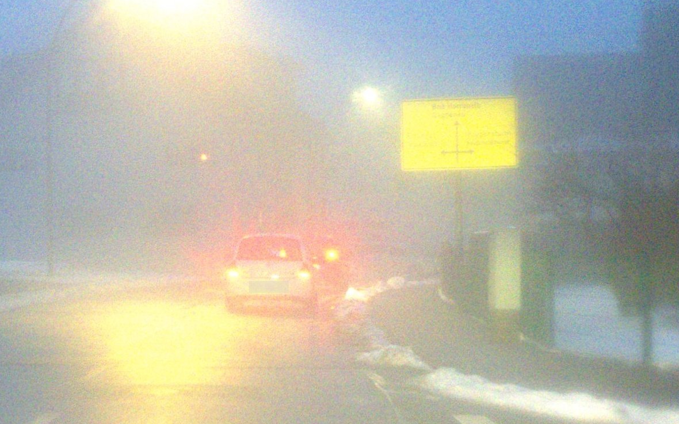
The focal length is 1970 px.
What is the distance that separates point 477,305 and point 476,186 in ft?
9.29

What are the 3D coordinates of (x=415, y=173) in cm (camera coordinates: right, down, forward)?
(180, -92, 4711)

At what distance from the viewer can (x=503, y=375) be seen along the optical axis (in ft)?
55.5

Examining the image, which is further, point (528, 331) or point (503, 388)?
point (528, 331)

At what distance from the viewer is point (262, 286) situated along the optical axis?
34419mm

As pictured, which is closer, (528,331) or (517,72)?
(528,331)

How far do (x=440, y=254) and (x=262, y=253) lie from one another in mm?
13144

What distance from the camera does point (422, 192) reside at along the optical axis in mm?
47094

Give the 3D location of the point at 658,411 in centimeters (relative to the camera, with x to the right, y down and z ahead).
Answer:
(241, 150, 1502)

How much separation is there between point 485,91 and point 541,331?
2317 cm

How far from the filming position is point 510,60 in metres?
46.7

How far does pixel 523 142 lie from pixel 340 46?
16.0 ft

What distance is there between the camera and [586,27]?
152ft

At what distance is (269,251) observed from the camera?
34507 mm

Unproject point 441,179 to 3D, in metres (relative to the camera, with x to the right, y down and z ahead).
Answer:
(2.42, -0.77, 47.09)

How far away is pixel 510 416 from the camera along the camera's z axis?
1458 cm

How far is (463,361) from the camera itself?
702 inches

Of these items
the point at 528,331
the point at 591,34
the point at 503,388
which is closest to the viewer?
the point at 503,388

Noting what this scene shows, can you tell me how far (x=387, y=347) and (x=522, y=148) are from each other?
25922mm

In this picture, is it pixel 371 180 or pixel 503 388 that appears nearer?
pixel 503 388

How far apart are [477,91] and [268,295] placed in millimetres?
13875

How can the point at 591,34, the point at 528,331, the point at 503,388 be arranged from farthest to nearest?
the point at 591,34 → the point at 528,331 → the point at 503,388

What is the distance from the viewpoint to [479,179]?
46.9 m
